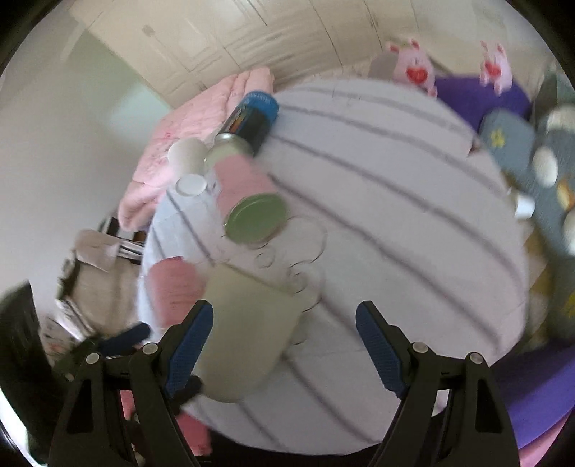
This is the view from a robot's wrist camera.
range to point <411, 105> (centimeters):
21.3
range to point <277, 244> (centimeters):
22.5
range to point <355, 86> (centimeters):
27.6
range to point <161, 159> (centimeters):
91.3
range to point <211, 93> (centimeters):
108.6
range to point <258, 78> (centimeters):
104.5
